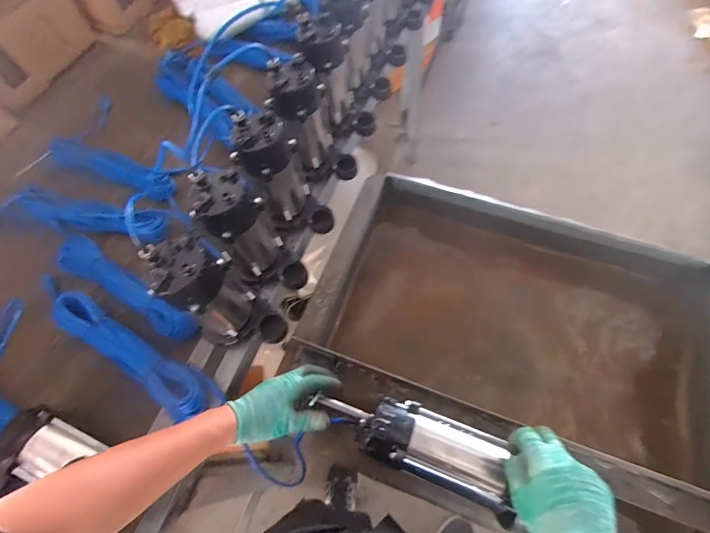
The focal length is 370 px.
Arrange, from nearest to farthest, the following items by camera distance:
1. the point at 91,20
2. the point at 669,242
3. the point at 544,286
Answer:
the point at 544,286 < the point at 91,20 < the point at 669,242

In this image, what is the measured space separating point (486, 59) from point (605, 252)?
5.959 feet

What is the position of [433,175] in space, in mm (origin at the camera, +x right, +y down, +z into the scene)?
(370, -429, 1712)

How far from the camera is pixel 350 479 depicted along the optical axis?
120.6cm

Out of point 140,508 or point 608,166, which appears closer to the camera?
point 140,508

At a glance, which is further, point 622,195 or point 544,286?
point 622,195

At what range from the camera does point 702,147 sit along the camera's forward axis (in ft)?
5.18

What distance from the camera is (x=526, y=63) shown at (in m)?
2.04

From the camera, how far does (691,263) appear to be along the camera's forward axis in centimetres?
71.8

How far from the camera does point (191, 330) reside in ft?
2.21

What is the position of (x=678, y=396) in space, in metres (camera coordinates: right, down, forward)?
(0.617, 0.248, 0.698)

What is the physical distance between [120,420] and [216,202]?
0.43 m

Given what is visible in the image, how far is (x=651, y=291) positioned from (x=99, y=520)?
0.96 metres

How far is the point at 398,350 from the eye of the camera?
2.657ft

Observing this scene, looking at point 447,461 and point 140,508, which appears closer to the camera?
point 140,508

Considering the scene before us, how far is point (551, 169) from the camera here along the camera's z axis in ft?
5.30

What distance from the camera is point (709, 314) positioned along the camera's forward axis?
686 millimetres

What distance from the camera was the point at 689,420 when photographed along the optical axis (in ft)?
2.17

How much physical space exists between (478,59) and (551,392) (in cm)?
202.9

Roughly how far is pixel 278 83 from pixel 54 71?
80.0 cm

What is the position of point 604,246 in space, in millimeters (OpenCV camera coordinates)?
(516, -41, 754)

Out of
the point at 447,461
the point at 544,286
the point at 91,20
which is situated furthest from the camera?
the point at 91,20

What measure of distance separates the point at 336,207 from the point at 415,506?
1124mm
